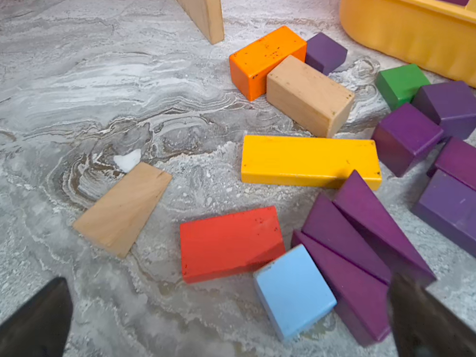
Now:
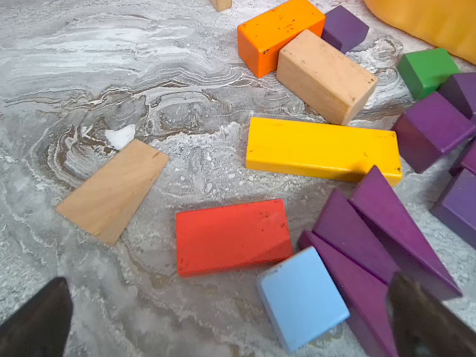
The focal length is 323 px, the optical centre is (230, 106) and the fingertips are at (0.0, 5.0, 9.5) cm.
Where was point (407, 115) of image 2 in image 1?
[382, 124]
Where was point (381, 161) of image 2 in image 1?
[361, 166]
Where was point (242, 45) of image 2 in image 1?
[234, 72]
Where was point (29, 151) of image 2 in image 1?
[46, 179]
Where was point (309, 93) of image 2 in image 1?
[296, 111]
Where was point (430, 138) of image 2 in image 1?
[404, 143]
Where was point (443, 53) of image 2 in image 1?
[415, 68]
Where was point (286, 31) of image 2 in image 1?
[271, 57]
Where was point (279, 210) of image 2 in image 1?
[272, 216]
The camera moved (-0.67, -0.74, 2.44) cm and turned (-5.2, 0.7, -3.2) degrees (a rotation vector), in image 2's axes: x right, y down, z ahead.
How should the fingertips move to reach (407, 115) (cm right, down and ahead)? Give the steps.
Match in image 1: (382, 124)
Lens distortion: small
Without the rotation = (382, 124) rotated by (5.2, -0.7, 3.2) degrees = (376, 103)
Parallax in x = 376 - 407 = -31 px
Pixels from centre = 376 - 230 = 146 px
Depth = (focal length × move right - pixels from centre × move ahead) / parallax = (323 × (-0.67) - 146 × 2.44) / (-31) = (-216.41 - 356.24) / (-31) = -572.65 / (-31) = 18.5 cm
Right of the camera = (x - centre x) × depth / focal length = (407 - 230) × 18.5 / 323 = 10.1 cm
Down from the camera = (y - centre y) × depth / focal length = (115 - 106) × 18.5 / 323 = 0.5 cm
Offset = (right, down, depth) - fingertips = (10.1, 0.5, 18.5) - (0.0, 5.0, 9.5) = (10.1, -4.5, 9.0) cm
If I closed now, would that point be between the fingertips? no
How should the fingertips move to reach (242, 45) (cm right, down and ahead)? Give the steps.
Match in image 1: (234, 72)
Lens distortion: small
Without the rotation = (234, 72) rotated by (5.2, -0.7, 3.2) degrees = (233, 42)
Parallax in x = 233 - 242 = -9 px, too small to triangulate
Estimated depth ≈ 24.1 cm
Right of the camera ≈ 0.9 cm
Down from the camera ≈ -4.3 cm
Offset = (right, down, depth) - fingertips = (0.9, -4.3, 24.1) - (0.0, 5.0, 9.5) = (0.9, -9.3, 14.6) cm
If I closed now, would that point be between the fingertips? no
